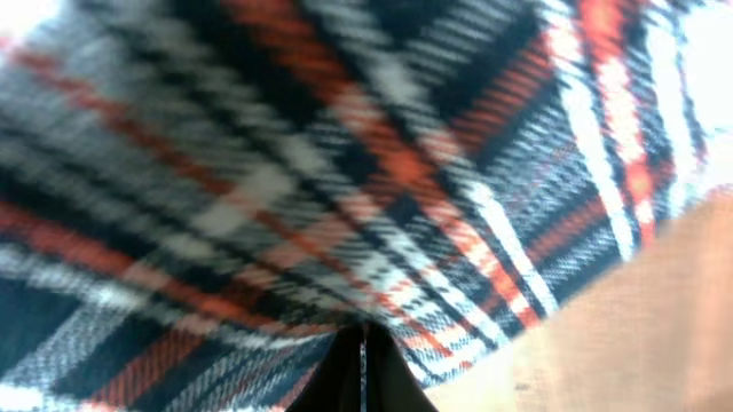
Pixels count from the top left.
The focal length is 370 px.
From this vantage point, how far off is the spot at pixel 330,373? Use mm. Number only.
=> 66
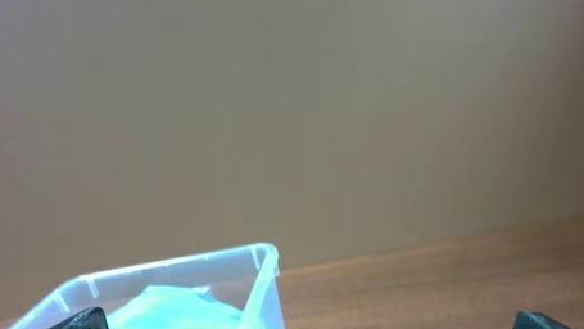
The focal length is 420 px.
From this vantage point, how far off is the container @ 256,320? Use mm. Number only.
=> 336
